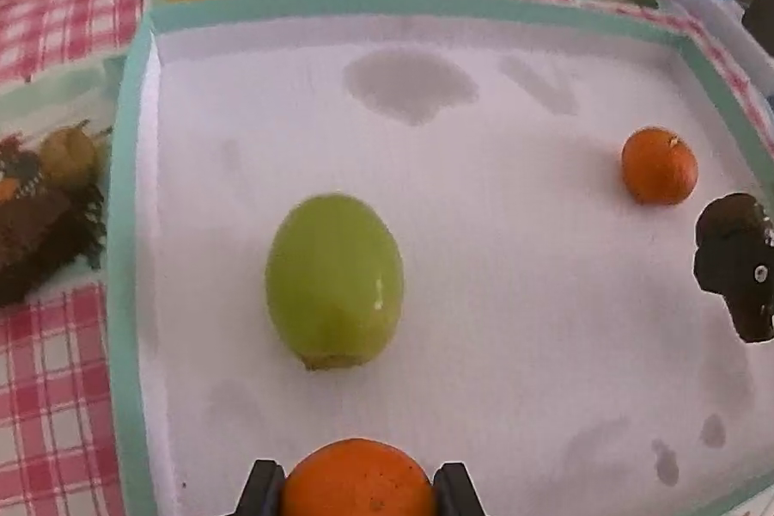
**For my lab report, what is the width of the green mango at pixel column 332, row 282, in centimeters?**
~3.8 centimeters

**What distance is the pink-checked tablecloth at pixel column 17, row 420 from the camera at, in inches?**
~5.8 inches

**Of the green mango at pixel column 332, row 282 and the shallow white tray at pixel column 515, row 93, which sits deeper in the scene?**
The shallow white tray

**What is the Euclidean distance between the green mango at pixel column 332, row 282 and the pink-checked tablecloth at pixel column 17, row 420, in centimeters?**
~11.4 centimeters

